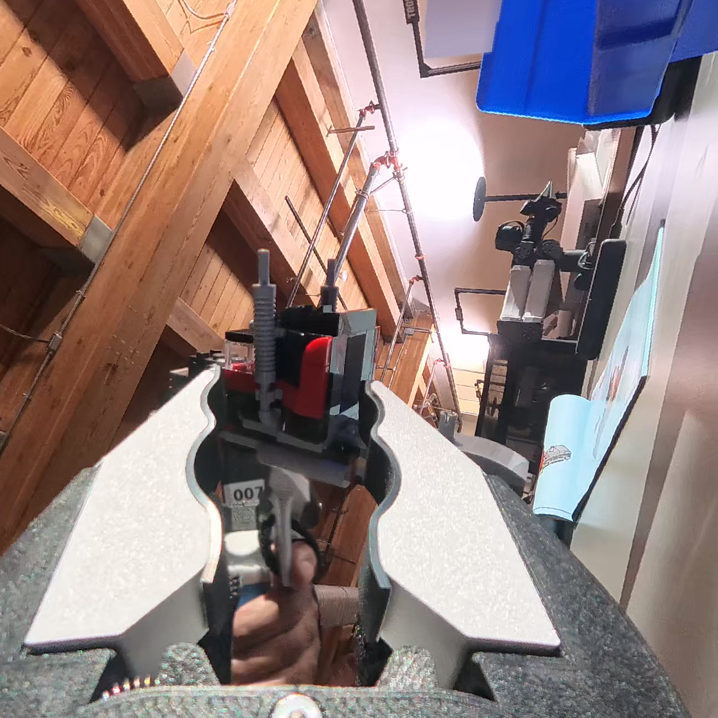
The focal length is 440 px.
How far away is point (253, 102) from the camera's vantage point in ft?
9.394

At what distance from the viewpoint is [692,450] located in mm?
147

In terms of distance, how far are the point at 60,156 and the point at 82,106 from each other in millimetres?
333

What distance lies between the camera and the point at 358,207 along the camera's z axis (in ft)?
15.674

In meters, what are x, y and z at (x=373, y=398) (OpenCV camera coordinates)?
(0.003, 0.012, 0.123)

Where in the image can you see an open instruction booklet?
[618,376]

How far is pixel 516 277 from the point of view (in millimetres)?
1456

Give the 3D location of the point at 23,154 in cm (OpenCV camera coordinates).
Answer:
(-153.2, -91.3, 196.1)

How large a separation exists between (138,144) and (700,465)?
3.335 metres

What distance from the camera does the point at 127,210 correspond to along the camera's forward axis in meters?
2.451

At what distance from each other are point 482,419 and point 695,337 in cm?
151.8

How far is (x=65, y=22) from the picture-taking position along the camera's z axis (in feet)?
7.909

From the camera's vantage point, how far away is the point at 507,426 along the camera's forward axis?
1597 mm

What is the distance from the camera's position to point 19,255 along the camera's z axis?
2226mm

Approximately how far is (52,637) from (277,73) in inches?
139.58
